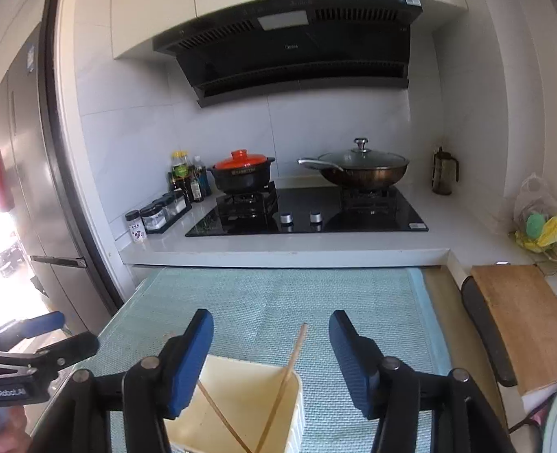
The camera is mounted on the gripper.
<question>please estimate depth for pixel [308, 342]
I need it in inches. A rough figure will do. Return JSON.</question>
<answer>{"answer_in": 17}</answer>
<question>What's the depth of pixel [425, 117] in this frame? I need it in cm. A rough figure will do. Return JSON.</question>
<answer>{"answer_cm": 88}</answer>
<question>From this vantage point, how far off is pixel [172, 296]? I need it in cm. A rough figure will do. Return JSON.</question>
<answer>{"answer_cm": 59}</answer>
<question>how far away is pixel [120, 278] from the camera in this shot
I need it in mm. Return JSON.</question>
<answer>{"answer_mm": 746}</answer>
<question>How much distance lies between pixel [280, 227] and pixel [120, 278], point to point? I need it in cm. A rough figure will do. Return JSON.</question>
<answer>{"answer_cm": 59}</answer>
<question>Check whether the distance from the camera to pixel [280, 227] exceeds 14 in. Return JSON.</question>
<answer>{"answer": true}</answer>
